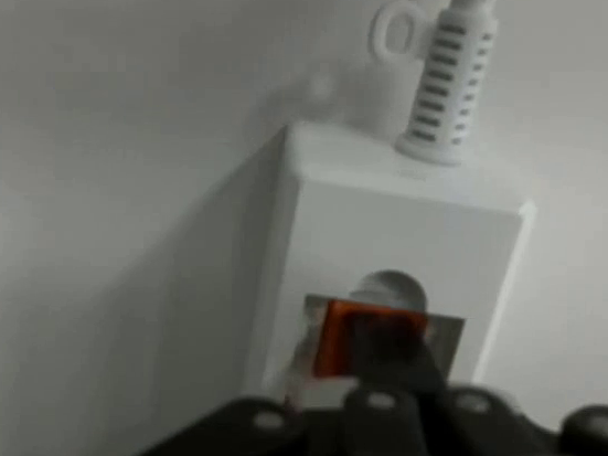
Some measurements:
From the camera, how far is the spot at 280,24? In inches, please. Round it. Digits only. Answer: 7
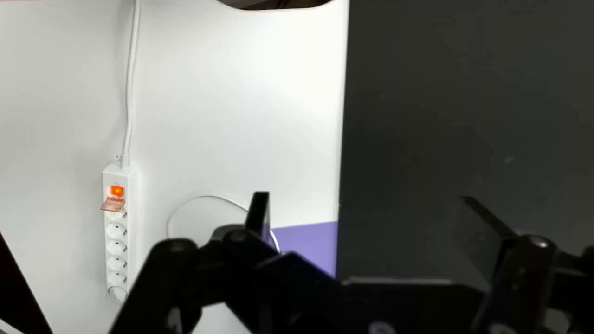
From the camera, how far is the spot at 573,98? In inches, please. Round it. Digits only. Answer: 25
